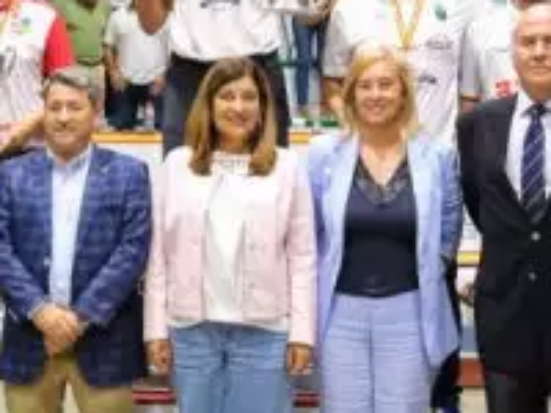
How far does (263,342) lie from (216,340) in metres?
0.13

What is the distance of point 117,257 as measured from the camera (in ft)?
15.0

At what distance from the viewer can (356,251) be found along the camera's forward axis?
4.60 meters

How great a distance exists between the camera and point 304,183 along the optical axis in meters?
4.59

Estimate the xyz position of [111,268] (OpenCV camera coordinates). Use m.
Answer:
(-0.43, 0.16, 4.57)

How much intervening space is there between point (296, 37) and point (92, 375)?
329 inches

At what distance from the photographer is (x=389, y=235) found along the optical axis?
458 cm

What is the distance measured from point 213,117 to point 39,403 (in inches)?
35.6

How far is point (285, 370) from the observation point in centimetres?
462

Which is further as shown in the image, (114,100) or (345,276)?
(114,100)

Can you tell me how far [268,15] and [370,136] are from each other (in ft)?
1.88

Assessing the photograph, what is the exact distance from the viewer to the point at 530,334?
442 cm

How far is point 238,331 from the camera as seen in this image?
459 centimetres

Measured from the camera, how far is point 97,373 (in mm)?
4597

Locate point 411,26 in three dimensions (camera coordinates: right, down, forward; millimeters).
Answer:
(396, -525, 5037)

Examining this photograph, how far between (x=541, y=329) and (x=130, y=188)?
44.9 inches

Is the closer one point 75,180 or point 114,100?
point 75,180

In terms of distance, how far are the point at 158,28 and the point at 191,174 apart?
0.61 metres

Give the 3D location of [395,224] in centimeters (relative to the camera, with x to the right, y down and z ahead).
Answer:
(32, 5, 457)

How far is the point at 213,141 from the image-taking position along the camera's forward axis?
15.2 feet
